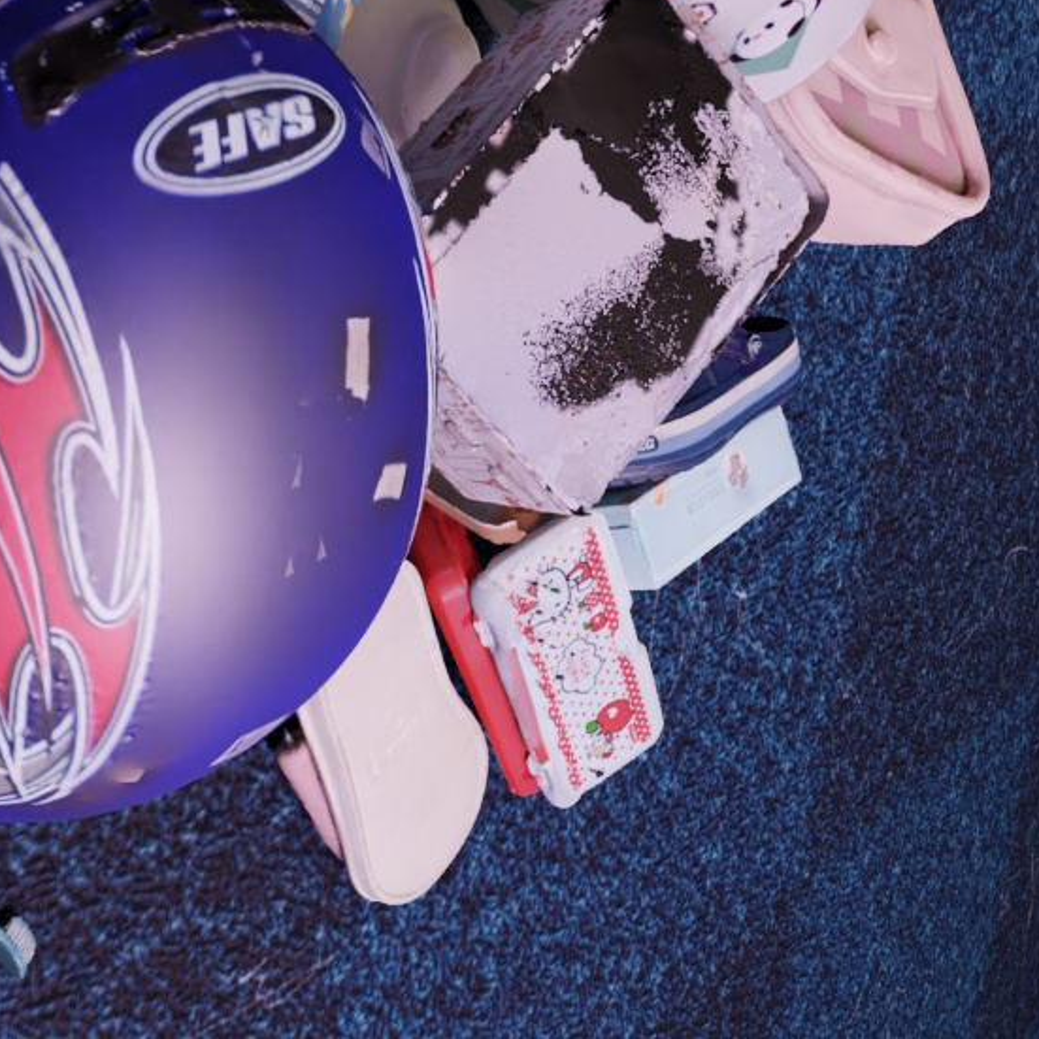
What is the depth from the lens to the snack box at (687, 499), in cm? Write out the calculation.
Opposite edges: (616, 551), (797, 455)
Physical span parallel to the image plane ≈ 11.6 cm
Apparent span = sqrt((797 - 616)^2 + (551 - 455)^2) = 205 px
Focal length ≈ 1730 px
Depth = focal length * physical span / apparent span = 1730 * 11.6 / 205 = 97.9 cm
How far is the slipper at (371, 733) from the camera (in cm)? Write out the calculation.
Opposite edges: (407, 563), (384, 903)
Physical span parallel to the image plane ≈ 17.3 cm
Apparent span = sqrt((407 - 384)^2 + (903 - 563)^2) = 341 px
Depth = focal length * physical span / apparent span = 1730 * 17.3 / 341 = 87.8 cm
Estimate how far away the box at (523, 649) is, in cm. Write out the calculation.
Opposite edges: (432, 497), (560, 808)
Physical span parallel to the image plane ≈ 17.8 cm
Apparent span = sqrt((560 - 432)^2 + (808 - 497)^2) = 336 px
Depth = focal length * physical span / apparent span = 1730 * 17.8 / 336 = 91.6 cm
